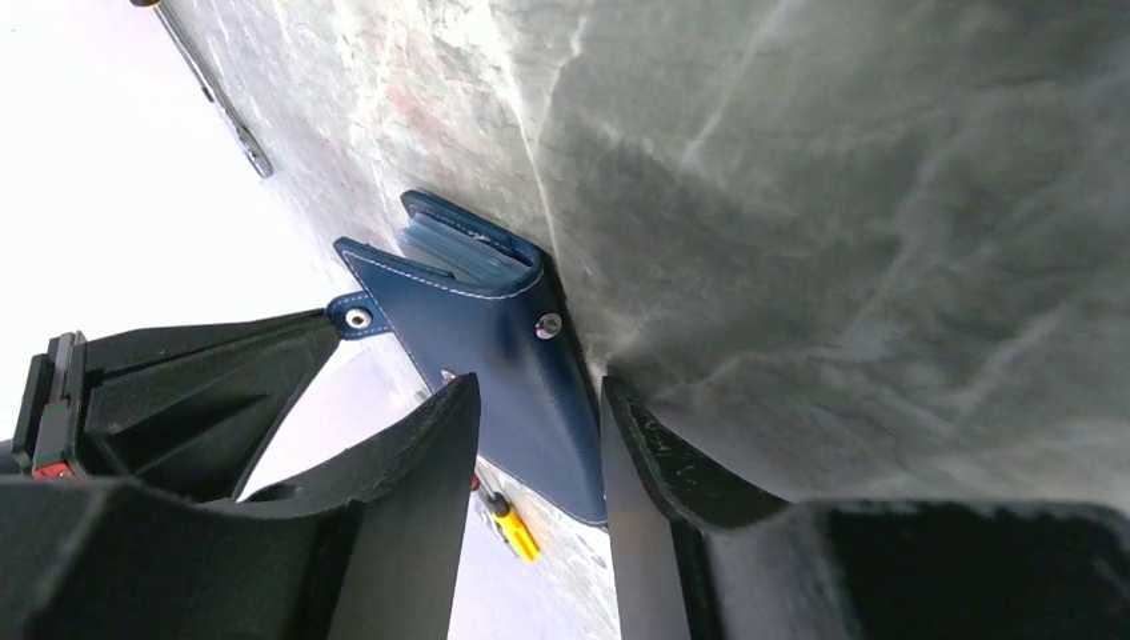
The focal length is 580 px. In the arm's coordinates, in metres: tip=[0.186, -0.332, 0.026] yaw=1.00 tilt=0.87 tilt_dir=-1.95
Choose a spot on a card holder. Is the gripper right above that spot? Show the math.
Card holder: pixel (472, 319)
Going straight down, the gripper lands at: (554, 380)
Offset right in the picture ≈ -0.023 m
Offset up in the picture ≈ 0.009 m
Picture right, in the arm's axes = (cos(yaw), sin(yaw)) = (cos(1.00), sin(1.00)) = (0.540, 0.841)
Picture up, in the arm's axes = (-sin(yaw), cos(yaw)) = (-0.841, 0.540)
Move = offset right * picture right + offset up * picture up = -0.023 * (0.540, 0.841) + 0.009 * (-0.841, 0.540) = (-0.020, -0.014) m
New position = tip + move = (0.186, -0.332) + (-0.020, -0.014) = (0.166, -0.346) m
Distance to move = sqrt((-0.020)^2 + (-0.014)^2) = 0.024 m
Lined up (within 0.02 m)? 0.024 >= 0.02, so no
